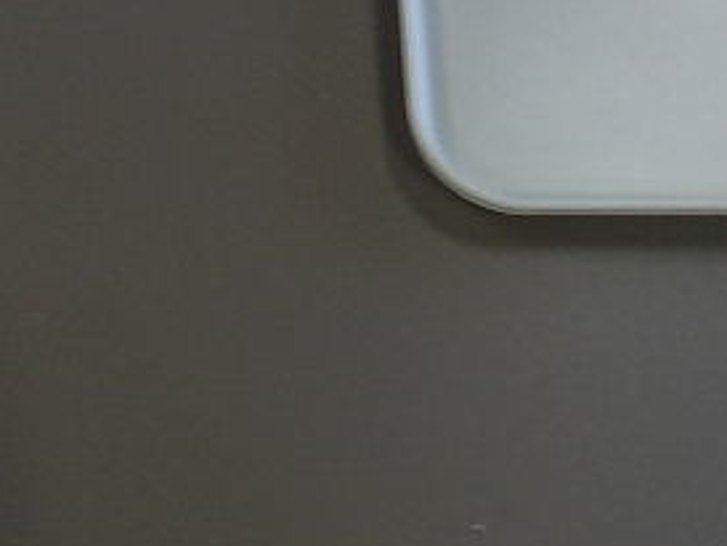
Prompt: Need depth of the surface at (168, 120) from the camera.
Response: About 0.399 m

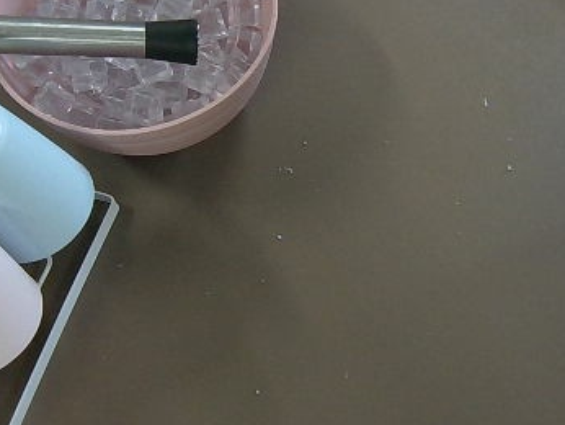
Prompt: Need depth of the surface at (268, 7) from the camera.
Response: About 0.548 m

